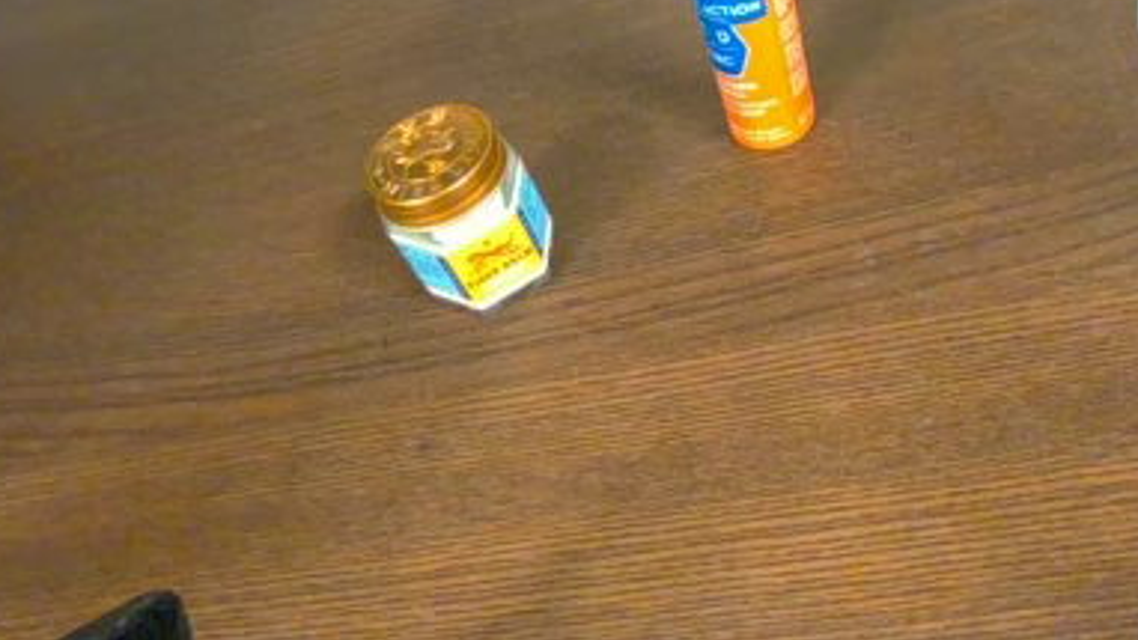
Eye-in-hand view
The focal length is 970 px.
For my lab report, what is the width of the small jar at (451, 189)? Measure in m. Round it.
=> About 0.04 m.
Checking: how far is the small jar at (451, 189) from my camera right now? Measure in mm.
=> It's about 261 mm away.
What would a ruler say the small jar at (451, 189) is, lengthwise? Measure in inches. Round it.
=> I make the small jar at (451, 189) about 2 in.
